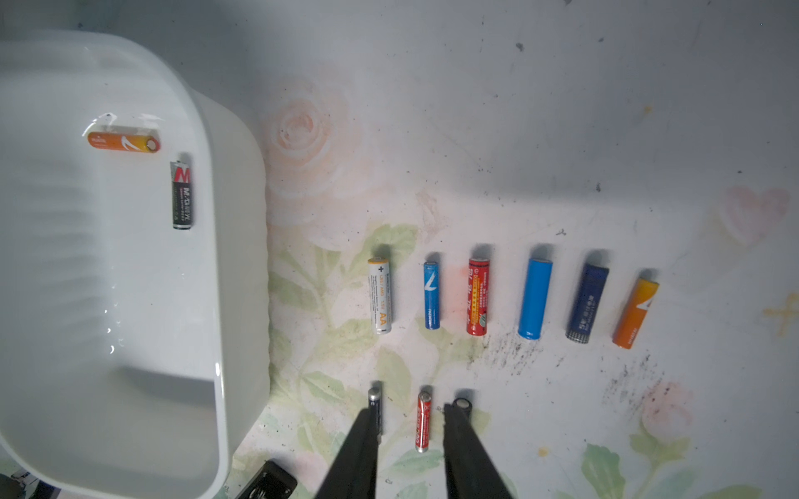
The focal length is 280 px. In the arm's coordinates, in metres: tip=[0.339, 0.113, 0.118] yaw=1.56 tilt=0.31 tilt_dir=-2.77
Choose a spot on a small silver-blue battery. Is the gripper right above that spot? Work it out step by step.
Small silver-blue battery: at (431, 267)
Where the gripper would land: (421, 305)
Error right in the image ≈ 0.007 m
Error up in the image ≈ 0.028 m
Image right, in the arm's axes = (cos(yaw), sin(yaw)) = (cos(1.56), sin(1.56)) = (0.011, 1.000)
Image up, in the arm's axes = (-sin(yaw), cos(yaw)) = (-1.000, 0.011)
Move = error right · image right + error up · image up = 0.007 · (0.011, 1.000) + 0.028 · (-1.000, 0.011) = (-0.028, 0.007) m
Goal = tip + move = (0.339, 0.113) + (-0.028, 0.007) = (0.311, 0.120) m
Length of the move = √((-0.028)² + 0.007²) = 0.029 m
Lined up (within 0.02 m)? 0.029 ≥ 0.02, so no
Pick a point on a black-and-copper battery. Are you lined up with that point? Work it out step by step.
Black-and-copper battery: at (181, 170)
Where the gripper would land: (421, 305)
Error right in the image ≈ -0.165 m
Error up in the image ≈ 0.086 m
Image right, in the arm's axes = (cos(yaw), sin(yaw)) = (cos(1.56), sin(1.56)) = (0.011, 1.000)
Image up, in the arm's axes = (-sin(yaw), cos(yaw)) = (-1.000, 0.011)
Move = error right · image right + error up · image up = -0.165 · (0.011, 1.000) + 0.086 · (-1.000, 0.011) = (-0.088, -0.164) m
Goal = tip + move = (0.339, 0.113) + (-0.088, -0.164) = (0.251, -0.051) m
Length of the move = √((-0.088)² + (-0.164)²) = 0.186 m
Lined up (within 0.02 m)? 0.186 ≥ 0.02, so no
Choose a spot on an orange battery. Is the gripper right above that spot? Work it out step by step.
Orange battery: at (645, 290)
Where the gripper would land: (421, 305)
Error right in the image ≈ 0.138 m
Error up in the image ≈ 0.018 m
Image right, in the arm's axes = (cos(yaw), sin(yaw)) = (cos(1.56), sin(1.56)) = (0.011, 1.000)
Image up, in the arm's axes = (-sin(yaw), cos(yaw)) = (-1.000, 0.011)
Move = error right · image right + error up · image up = 0.138 · (0.011, 1.000) + 0.018 · (-1.000, 0.011) = (-0.016, 0.138) m
Goal = tip + move = (0.339, 0.113) + (-0.016, 0.138) = (0.323, 0.251) m
Length of the move = √((-0.016)² + 0.138²) = 0.139 m
Lined up (within 0.02 m)? 0.139 ≥ 0.02, so no
